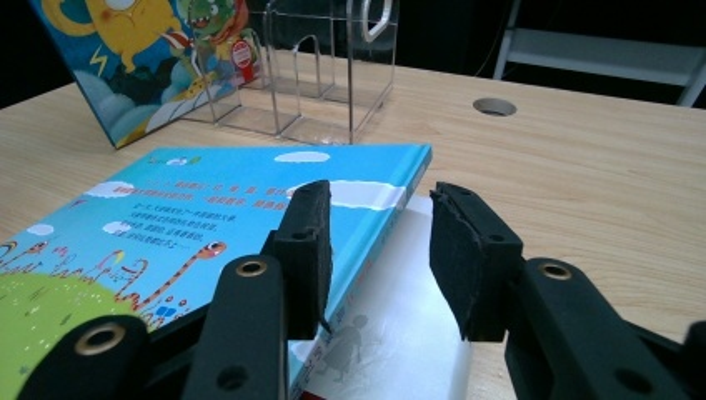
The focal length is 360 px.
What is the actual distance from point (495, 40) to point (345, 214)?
6.031ft

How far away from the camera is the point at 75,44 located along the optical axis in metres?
0.309

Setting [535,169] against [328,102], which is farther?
[328,102]

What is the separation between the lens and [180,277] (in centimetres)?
16.6

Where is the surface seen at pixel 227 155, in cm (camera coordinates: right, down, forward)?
(-9.4, -3.4, 27.5)

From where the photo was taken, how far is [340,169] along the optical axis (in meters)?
0.210

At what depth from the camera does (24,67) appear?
909mm

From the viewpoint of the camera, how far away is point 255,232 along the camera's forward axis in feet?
0.592

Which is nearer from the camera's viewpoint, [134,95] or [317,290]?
[317,290]

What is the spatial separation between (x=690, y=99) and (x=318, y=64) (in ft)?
5.765

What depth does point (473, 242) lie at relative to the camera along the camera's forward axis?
0.258 feet

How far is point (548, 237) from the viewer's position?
0.260 meters

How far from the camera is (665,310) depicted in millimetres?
213

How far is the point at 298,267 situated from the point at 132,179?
26.8 cm

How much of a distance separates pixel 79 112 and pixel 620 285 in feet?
1.842

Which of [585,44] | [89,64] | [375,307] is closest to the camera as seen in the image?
[375,307]

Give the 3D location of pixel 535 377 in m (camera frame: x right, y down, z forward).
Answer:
(0.034, 0.033, 0.067)

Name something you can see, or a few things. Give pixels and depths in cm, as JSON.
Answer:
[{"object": "white book", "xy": [400, 325], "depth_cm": 16.6}]
